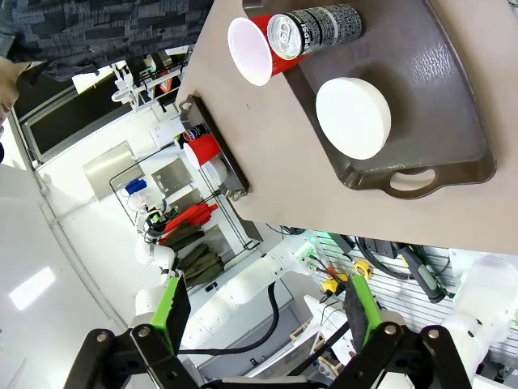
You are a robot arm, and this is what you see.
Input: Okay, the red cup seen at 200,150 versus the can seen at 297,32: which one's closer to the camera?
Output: Pretty sure it's the can.
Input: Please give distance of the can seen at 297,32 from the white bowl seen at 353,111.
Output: That's roughly 12.7 cm.
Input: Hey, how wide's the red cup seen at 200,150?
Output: 8.2 cm wide.
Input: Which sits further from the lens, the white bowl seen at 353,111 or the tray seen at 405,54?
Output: The white bowl is the farther one.
